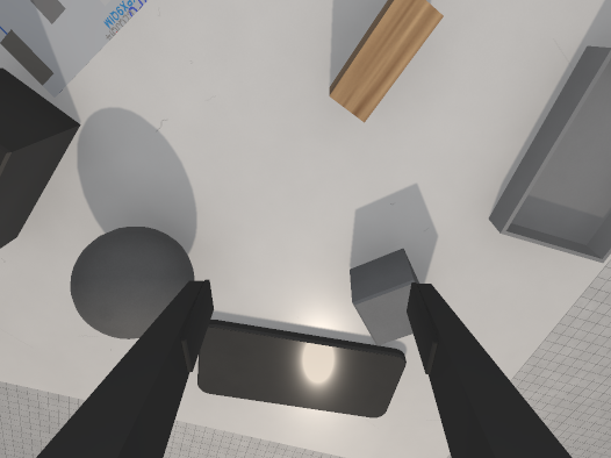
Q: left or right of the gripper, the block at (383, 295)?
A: right
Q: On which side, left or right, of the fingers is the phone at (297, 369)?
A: left
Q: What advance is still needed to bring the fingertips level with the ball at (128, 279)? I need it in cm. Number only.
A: 5.5
